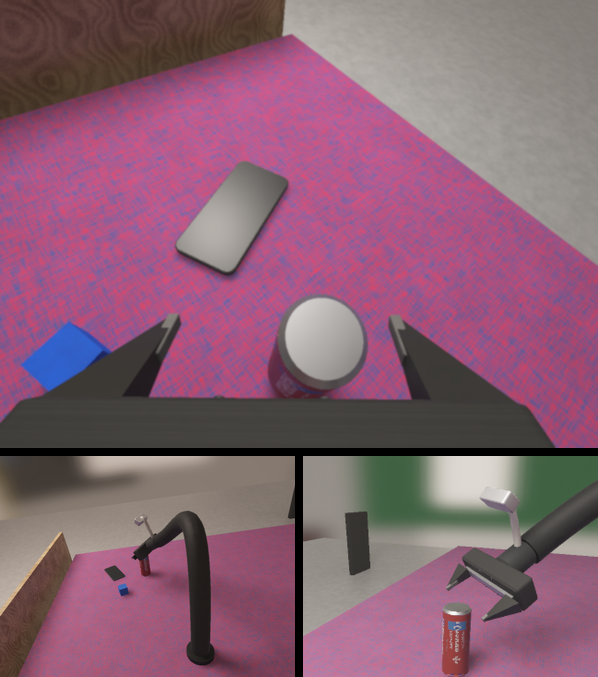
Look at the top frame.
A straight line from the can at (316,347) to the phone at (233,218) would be 21.7 cm long.
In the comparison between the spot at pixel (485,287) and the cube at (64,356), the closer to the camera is the cube at (64,356).
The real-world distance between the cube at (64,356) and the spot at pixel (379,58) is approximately 210.6 cm.
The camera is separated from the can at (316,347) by 17.4 cm.
